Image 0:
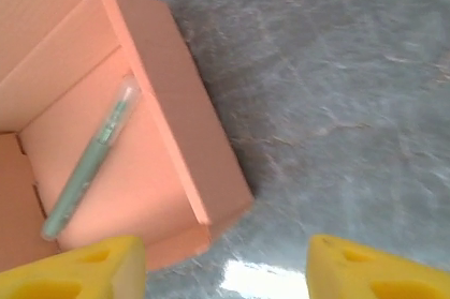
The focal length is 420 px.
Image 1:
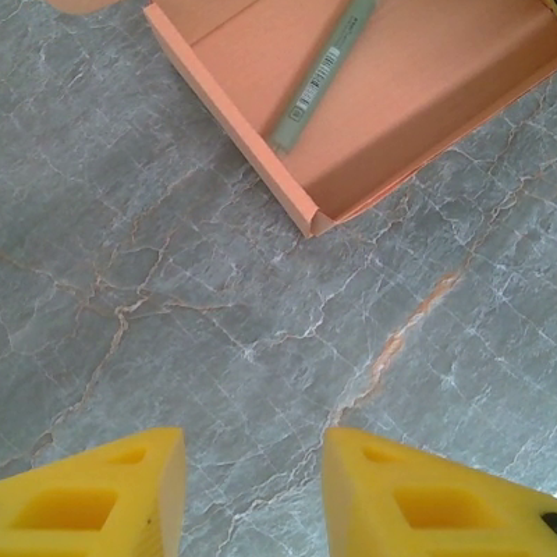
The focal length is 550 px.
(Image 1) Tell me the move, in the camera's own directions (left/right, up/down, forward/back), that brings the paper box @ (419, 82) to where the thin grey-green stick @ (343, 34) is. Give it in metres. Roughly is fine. 0.03 to the left, then 0.02 up, then 0.00 forward
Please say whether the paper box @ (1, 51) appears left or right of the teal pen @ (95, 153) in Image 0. left
